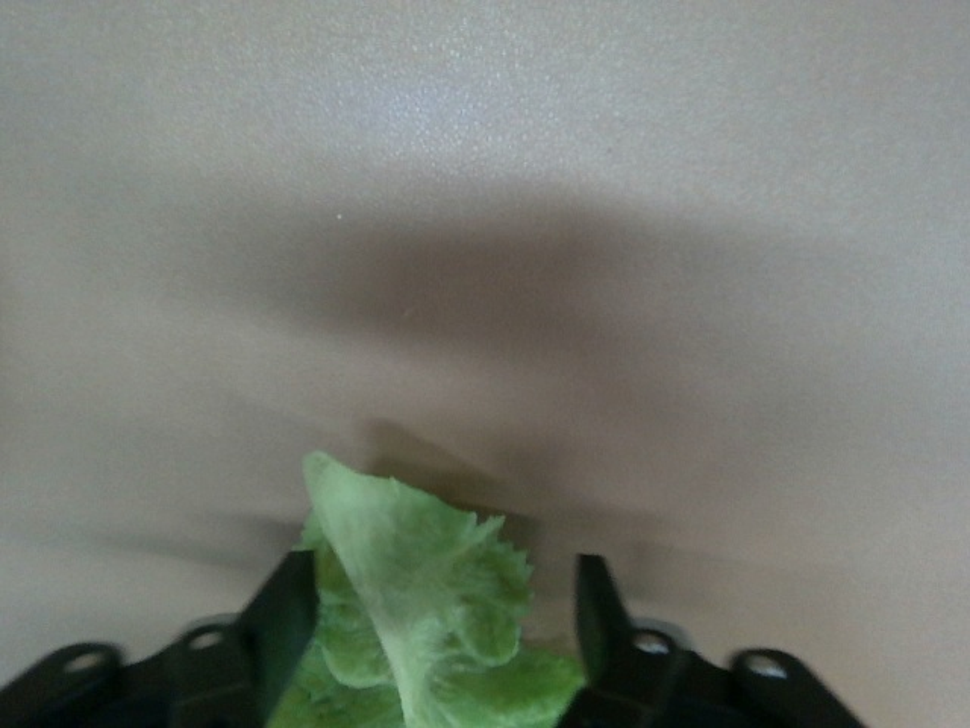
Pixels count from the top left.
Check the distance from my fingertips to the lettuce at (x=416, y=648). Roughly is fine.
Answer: Approximately 2 cm.
